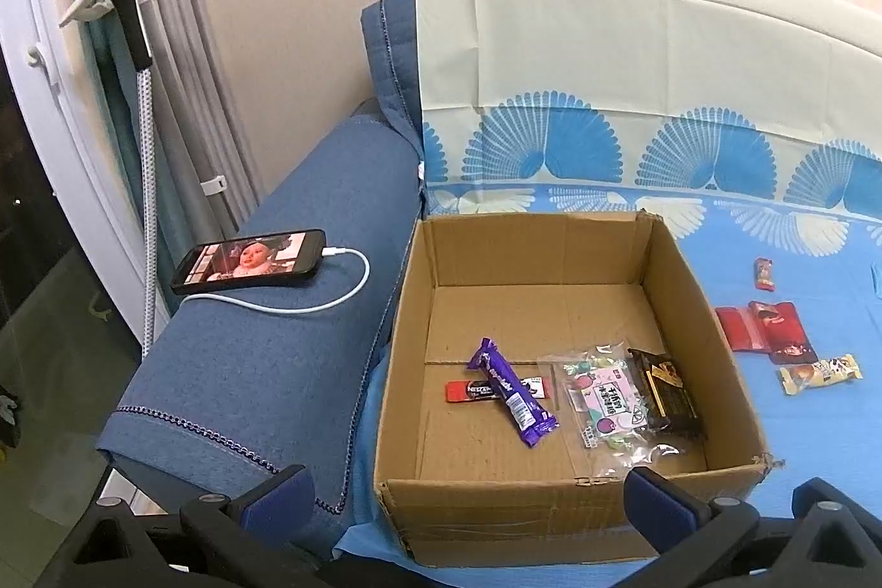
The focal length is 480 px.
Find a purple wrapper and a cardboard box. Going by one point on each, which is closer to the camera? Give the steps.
Purple wrapper: at (533, 419), depth ≈ 43.3 cm
Cardboard box: at (540, 283), depth ≈ 58.6 cm
Compare the depths: 43.3 < 58.6
Answer: purple wrapper
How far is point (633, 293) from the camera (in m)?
0.567
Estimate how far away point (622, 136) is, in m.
0.706
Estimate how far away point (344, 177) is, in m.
0.590
